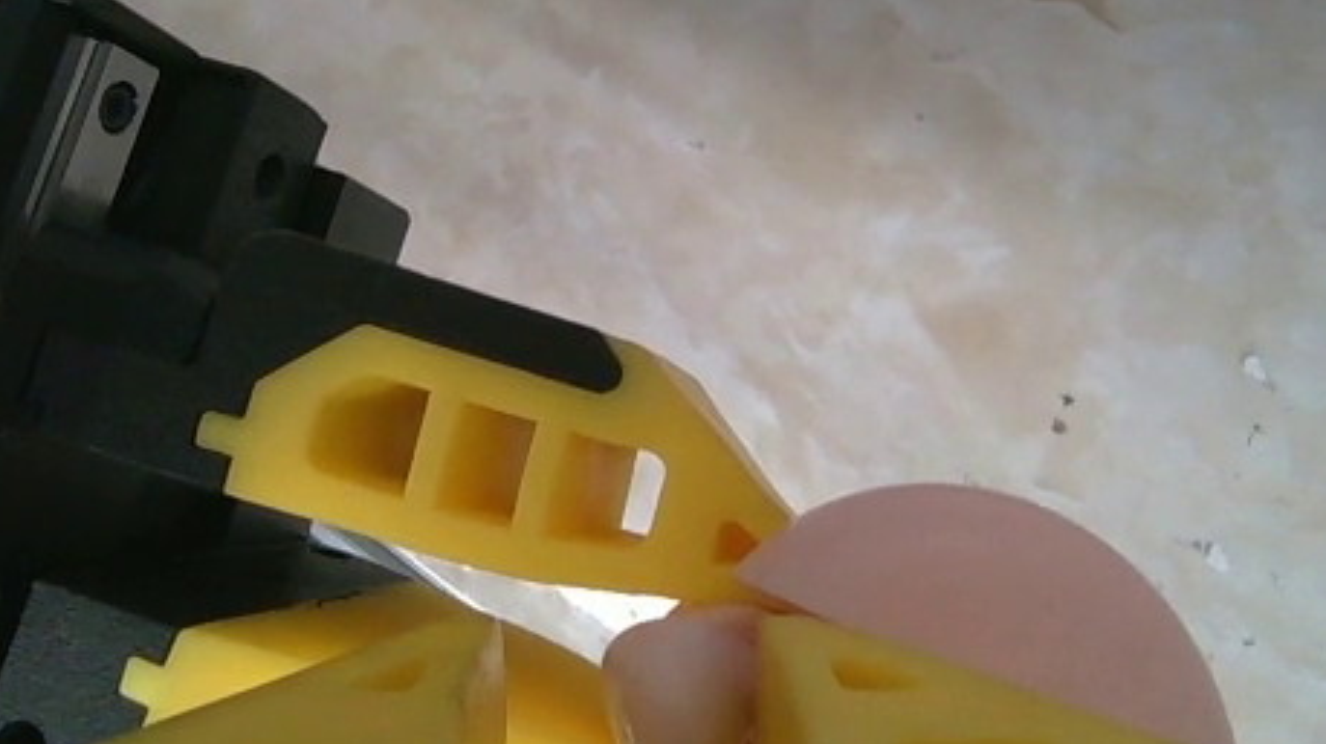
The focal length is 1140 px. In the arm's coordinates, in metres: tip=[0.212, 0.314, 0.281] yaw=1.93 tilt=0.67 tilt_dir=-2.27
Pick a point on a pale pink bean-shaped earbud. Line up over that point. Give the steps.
Pale pink bean-shaped earbud: pixel (681, 728)
Where the gripper would land: (639, 665)
Gap right in the image ≈ 0.005 m
Gap up in the image ≈ -0.005 m
Image right, in the arm's axes = (cos(yaw), sin(yaw)) = (cos(1.93), sin(1.93)) = (-0.352, 0.936)
Image up, in the arm's axes = (-sin(yaw), cos(yaw)) = (-0.936, -0.352)
Move = gap right × image right + gap up × image up = 0.005 × (-0.352, 0.936) + (-0.005) × (-0.936, -0.352) = (0.003, 0.006) m
Target = tip + move = (0.212, 0.314) + (0.003, 0.006) = (0.215, 0.320) m
Distance to move = √(0.003² + 0.006²) = 0.007 m
Already lined up (within 0.02 m)? 0.007 < 0.02, so yes
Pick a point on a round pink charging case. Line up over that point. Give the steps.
Round pink charging case: pixel (1006, 586)
Where the gripper would land: (639, 665)
Gap right in the image ≈ 0.029 m
Gap up in the image ≈ 0.005 m
Image right, in the arm's axes = (cos(yaw), sin(yaw)) = (cos(1.93), sin(1.93)) = (-0.352, 0.936)
Image up, in the arm's axes = (-sin(yaw), cos(yaw)) = (-0.936, -0.352)
Move = gap right × image right + gap up × image up = 0.029 × (-0.352, 0.936) + 0.005 × (-0.936, -0.352) = (-0.015, 0.025) m
Target = tip + move = (0.212, 0.314) + (-0.015, 0.025) = (0.197, 0.339) m
Distance to move = √((-0.015)² + 0.025²) = 0.029 m
Already lined up (within 0.02 m)? 0.029 ≥ 0.02, so no
